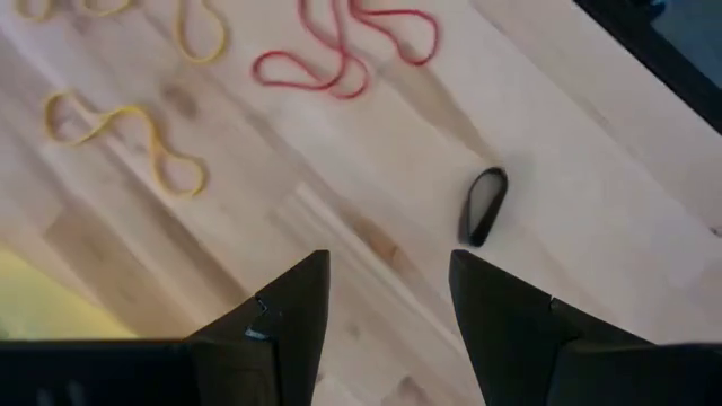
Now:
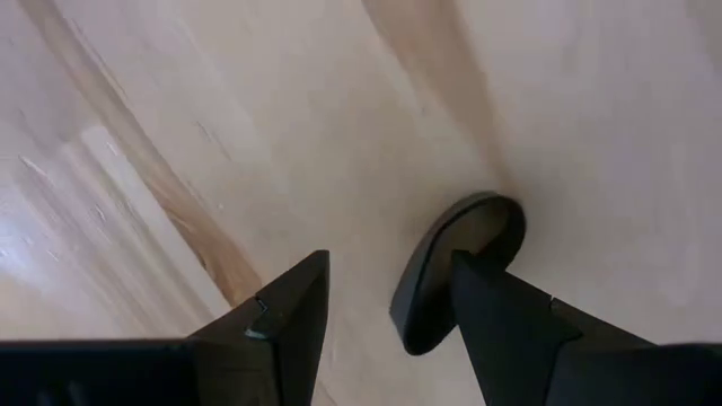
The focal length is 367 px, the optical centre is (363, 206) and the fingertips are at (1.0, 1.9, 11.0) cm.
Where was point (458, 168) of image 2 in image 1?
[468, 158]
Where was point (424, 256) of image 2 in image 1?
[465, 202]
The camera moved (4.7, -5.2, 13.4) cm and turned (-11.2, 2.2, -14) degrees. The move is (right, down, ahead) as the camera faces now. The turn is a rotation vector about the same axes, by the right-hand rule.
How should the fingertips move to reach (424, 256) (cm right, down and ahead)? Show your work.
In image 1: (465, 202)
Lens distortion: small
Corrected for the turn = (465, 202) rotated by (11.2, -2.2, 14) degrees = (458, 154)
Shift in y = 154 - 256 = -102 px
Pixels from centre = 154 - 206 = -52 px
Depth = (focal length × move down - pixels from centre × move ahead) / shift = (367 × (-5.2) - (-52) × 13.4) / (-102) = (-1908.4 - (-696.8)) / (-102) = -1211.6 / (-102) = 11.9 cm
Right of the camera = (x - centre x) × depth / focal length = (424 - 363) × 11.9 / 367 = 2.0 cm
Down from the camera = (y - centre y) × depth / focal length = (256 - 206) × 11.9 / 367 = 1.6 cm
Offset = (right, down, depth) - fingertips = (2.0, 1.6, 11.9) - (1.0, 1.9, 11.0) = (1.0, -0.3, 0.9) cm
Between the fingers? maybe
